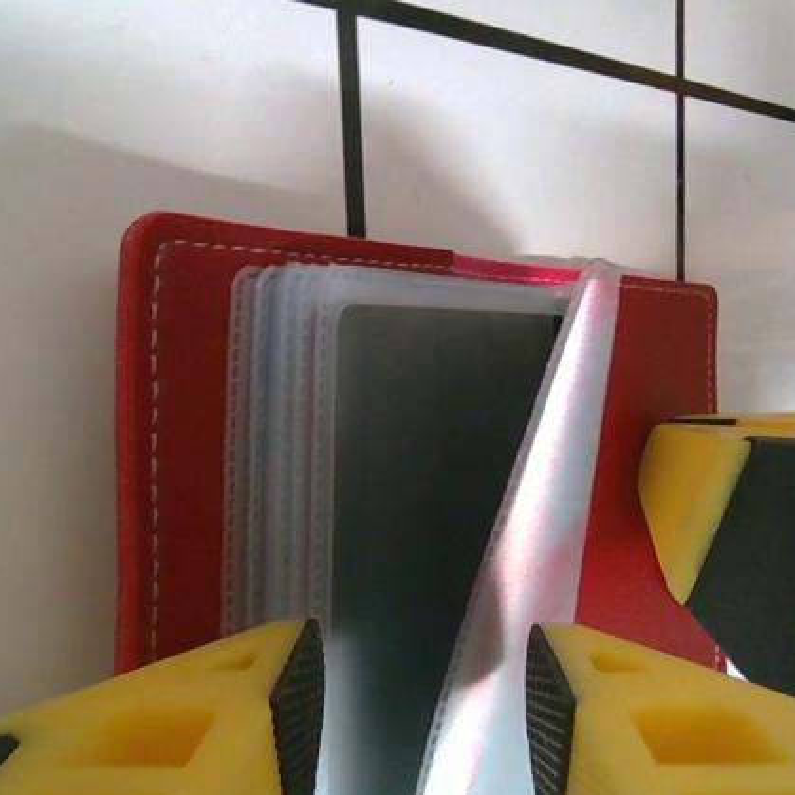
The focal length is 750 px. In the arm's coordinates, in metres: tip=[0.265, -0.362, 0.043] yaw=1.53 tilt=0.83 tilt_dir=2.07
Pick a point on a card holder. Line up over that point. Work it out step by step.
Card holder: pixel (173, 496)
Spot straight below the gripper: (352, 623)
Gap right in the picture ≈ -0.021 m
Gap up in the picture ≈ 0.019 m
Picture right, in the arm's axes = (cos(yaw), sin(yaw)) = (cos(1.53), sin(1.53)) = (0.041, 0.999)
Picture up, in the arm's axes = (-sin(yaw), cos(yaw)) = (-0.999, 0.041)
Move = gap right * picture right + gap up * picture up = -0.021 * (0.041, 0.999) + 0.019 * (-0.999, 0.041) = (-0.020, -0.020) m
Target = tip + move = (0.265, -0.362) + (-0.020, -0.020) = (0.245, -0.382) m
Distance to move = sqrt((-0.020)^2 + (-0.020)^2) = 0.028 m
Lined up to begin with (within 0.02 m)? 0.028 >= 0.02, so no
